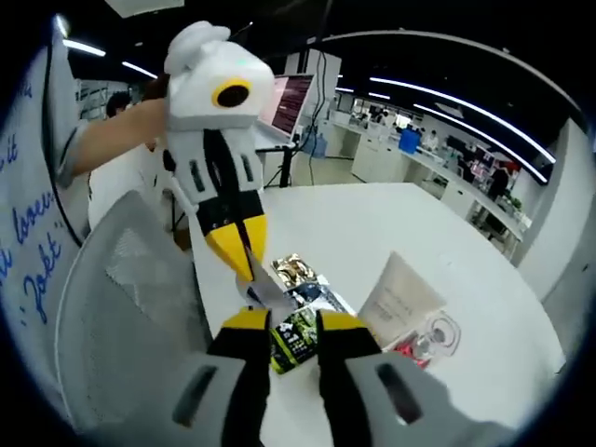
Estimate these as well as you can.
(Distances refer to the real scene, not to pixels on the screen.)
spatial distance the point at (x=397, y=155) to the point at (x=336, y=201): 88.0 inches
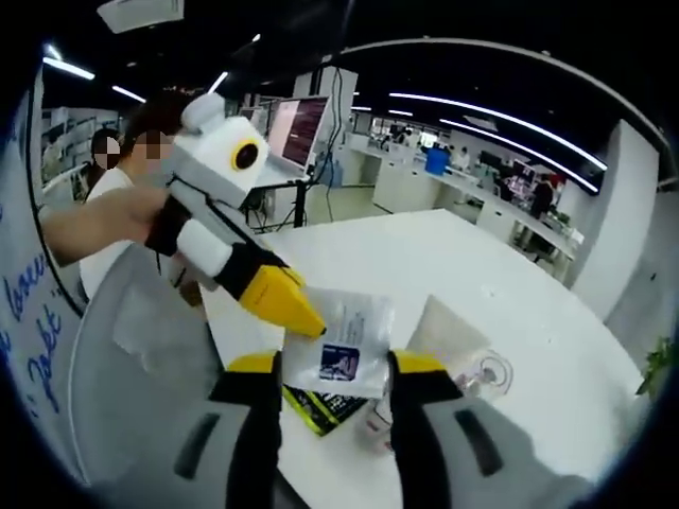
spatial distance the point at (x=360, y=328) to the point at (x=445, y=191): 128.0 inches
